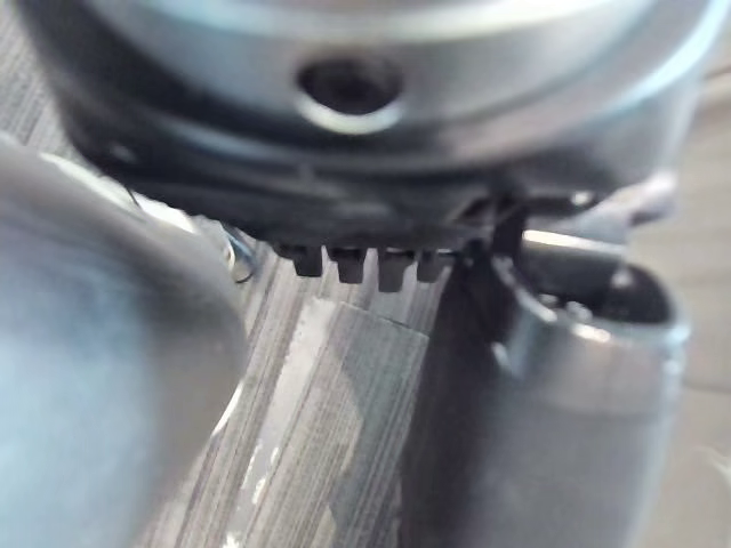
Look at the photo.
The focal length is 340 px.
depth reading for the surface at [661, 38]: 4 cm
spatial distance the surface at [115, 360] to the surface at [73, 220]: 4 cm
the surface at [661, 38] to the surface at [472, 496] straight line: 7 cm
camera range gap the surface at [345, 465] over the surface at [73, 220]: 55 cm
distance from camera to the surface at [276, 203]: 6 cm
